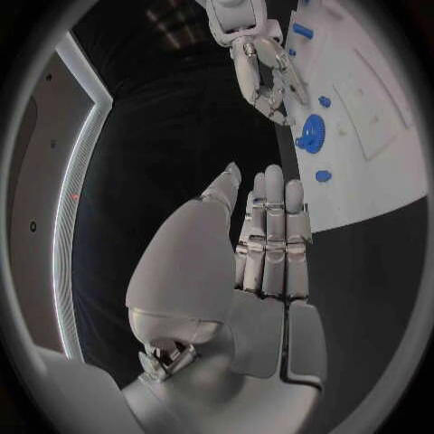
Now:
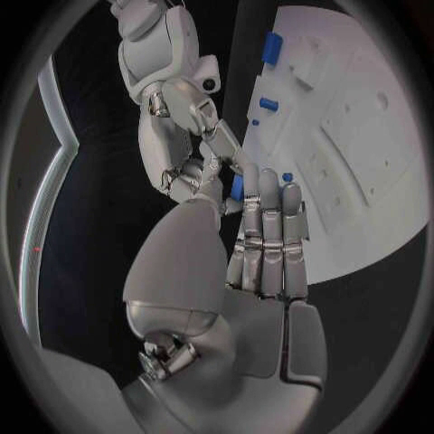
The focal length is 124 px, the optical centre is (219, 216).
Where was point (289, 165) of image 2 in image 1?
[327, 88]
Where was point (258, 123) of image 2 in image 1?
[295, 53]
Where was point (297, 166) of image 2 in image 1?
[335, 89]
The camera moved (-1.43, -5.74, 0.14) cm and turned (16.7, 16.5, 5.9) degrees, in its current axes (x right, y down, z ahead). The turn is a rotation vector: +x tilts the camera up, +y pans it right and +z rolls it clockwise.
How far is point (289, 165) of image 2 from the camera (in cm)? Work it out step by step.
Same point in image 1: (327, 88)
Lens distortion: too large to triangulate
Depth by eye: about 19.5 cm
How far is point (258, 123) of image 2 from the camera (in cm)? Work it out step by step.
Same point in image 1: (295, 53)
Lens distortion: too large to triangulate
Depth by eye: about 26.2 cm
